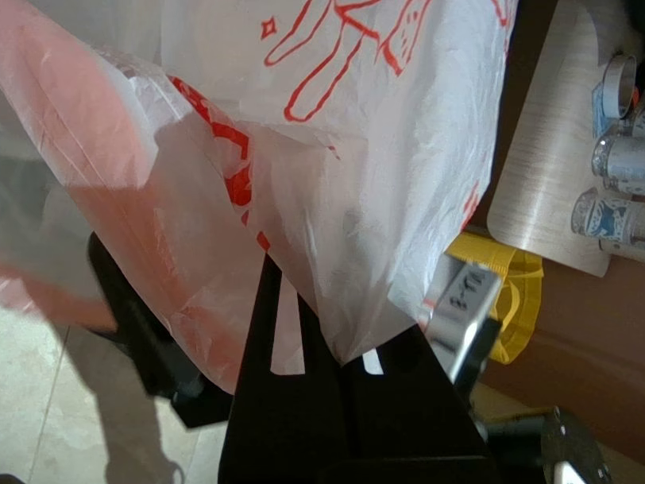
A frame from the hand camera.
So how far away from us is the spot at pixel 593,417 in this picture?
The depth is 951 millimetres.

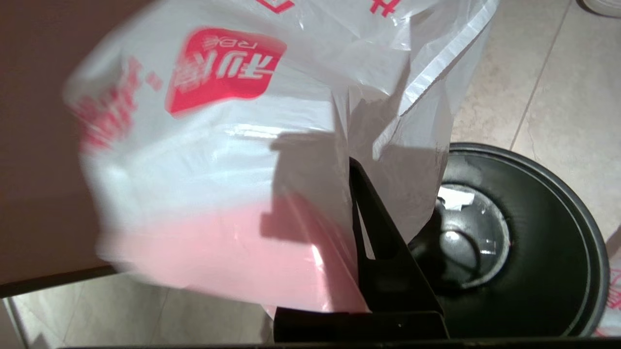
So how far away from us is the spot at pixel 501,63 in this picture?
The depth is 571 millimetres.

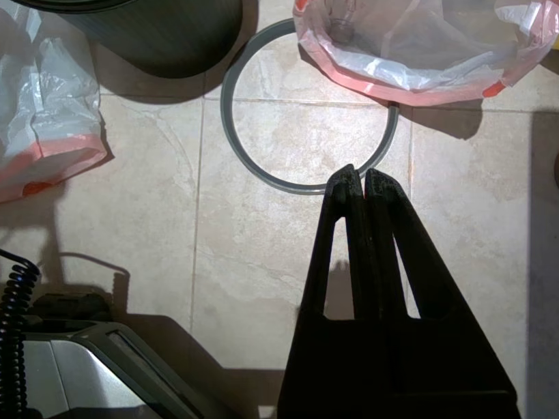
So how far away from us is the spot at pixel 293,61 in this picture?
The depth is 641 millimetres.

